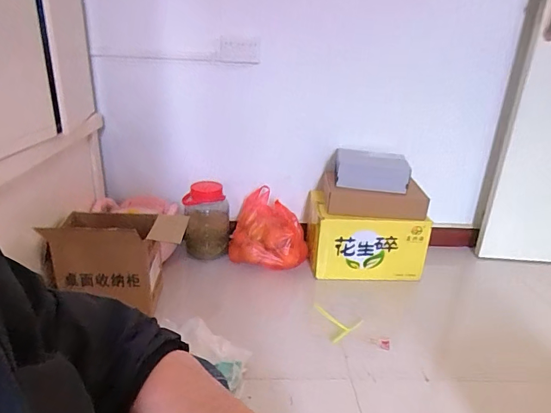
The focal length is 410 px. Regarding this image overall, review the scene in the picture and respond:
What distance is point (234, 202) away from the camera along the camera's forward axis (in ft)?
5.478

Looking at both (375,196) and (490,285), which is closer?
(375,196)

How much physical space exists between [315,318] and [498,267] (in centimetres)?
88.6

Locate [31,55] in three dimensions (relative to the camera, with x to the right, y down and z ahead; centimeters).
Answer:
(-59.4, -36.8, 100.4)

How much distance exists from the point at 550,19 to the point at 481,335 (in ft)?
3.557

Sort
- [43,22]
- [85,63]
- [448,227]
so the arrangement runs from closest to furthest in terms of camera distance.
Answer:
[43,22] → [85,63] → [448,227]

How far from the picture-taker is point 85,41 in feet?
4.452

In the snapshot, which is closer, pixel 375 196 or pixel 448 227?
pixel 375 196

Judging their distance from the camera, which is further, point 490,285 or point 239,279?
point 490,285

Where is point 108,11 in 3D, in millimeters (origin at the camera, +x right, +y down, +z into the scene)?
(-557, -652, 1374)

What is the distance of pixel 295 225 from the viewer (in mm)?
1457

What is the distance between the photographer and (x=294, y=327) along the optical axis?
53.66 inches

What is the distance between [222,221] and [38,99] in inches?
29.36

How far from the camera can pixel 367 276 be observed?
148.2 cm

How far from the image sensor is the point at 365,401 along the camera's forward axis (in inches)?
42.05

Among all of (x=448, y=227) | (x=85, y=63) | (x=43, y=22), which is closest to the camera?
(x=43, y=22)

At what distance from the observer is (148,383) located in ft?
1.014

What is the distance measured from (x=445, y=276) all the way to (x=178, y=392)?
167.3cm

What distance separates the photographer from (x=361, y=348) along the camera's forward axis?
46.72 inches

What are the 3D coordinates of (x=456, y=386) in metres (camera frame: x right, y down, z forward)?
(0.481, 0.478, 1.094)

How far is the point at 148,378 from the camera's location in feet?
1.020

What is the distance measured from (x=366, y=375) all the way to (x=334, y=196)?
23.01 inches

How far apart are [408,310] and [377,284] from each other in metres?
0.182
